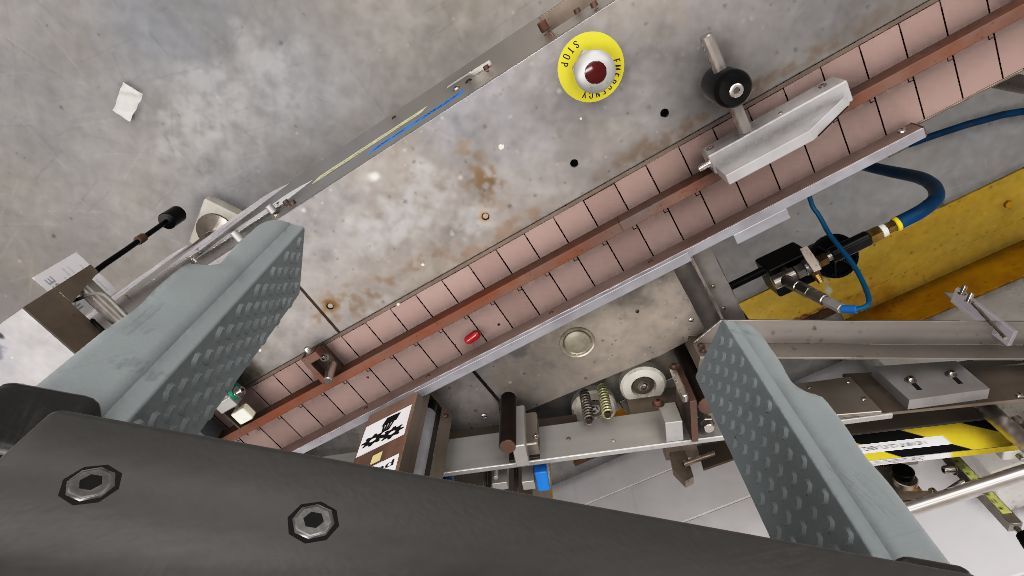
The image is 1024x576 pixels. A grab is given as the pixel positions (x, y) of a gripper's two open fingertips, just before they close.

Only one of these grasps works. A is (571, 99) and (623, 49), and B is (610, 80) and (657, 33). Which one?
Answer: A

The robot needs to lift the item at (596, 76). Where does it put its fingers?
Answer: [[570, 91], [613, 43]]

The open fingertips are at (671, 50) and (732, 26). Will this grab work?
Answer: Yes

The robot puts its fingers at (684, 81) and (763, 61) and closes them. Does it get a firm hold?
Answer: Yes

